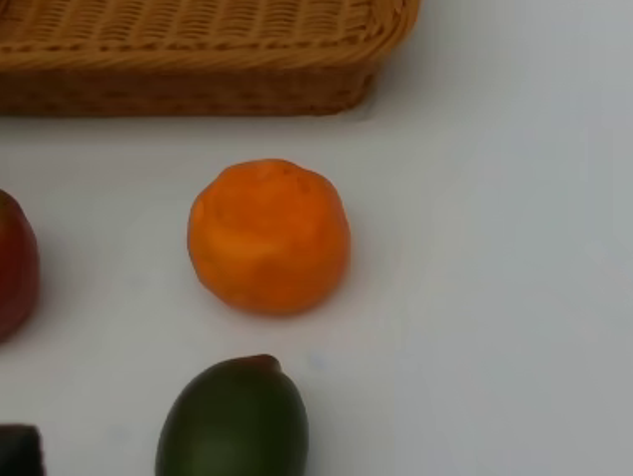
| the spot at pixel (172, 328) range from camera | 18.6 inches. |
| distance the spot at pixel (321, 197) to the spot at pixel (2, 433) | 13.4 inches. |
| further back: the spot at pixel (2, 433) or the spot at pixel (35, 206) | The spot at pixel (35, 206). |
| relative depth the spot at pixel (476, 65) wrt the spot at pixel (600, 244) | 3.7 inches. |
